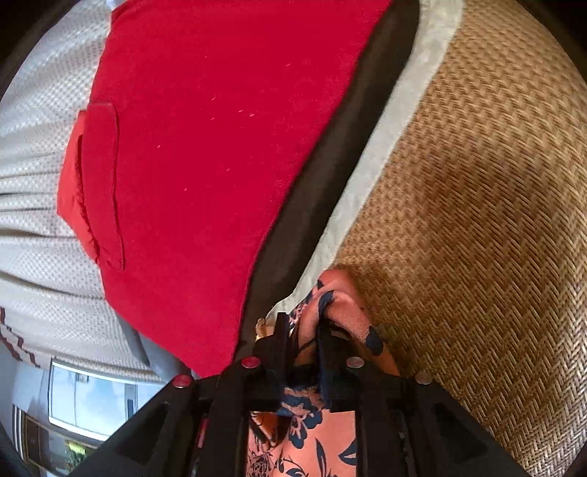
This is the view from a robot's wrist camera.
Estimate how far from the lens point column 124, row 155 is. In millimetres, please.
283

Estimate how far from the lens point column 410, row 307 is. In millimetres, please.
120

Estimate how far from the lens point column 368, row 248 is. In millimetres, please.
162

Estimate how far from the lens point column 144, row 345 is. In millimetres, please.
678

